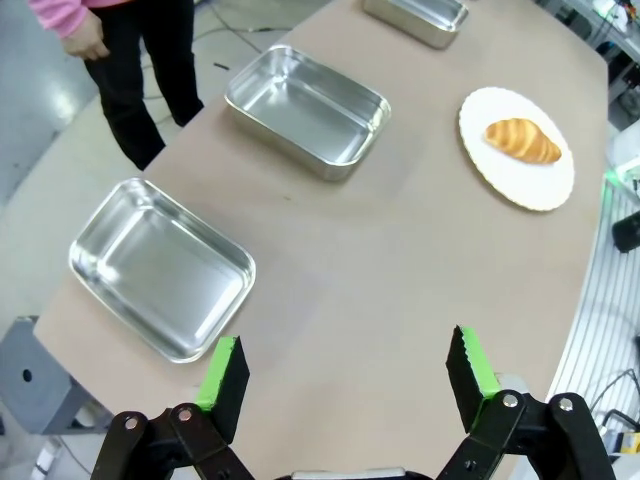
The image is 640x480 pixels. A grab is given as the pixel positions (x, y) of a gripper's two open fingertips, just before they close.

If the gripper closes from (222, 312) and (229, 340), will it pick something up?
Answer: No

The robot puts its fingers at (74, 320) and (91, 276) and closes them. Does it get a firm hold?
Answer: No

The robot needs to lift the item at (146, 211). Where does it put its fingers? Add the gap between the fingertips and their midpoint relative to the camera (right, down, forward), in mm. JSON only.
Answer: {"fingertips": [[114, 330], [140, 300]], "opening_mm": 43, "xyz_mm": [-199, 72, 333]}

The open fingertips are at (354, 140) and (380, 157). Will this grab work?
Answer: Yes

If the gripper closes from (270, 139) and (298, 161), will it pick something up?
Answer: No

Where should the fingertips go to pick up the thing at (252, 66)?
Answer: [[237, 143], [265, 119]]

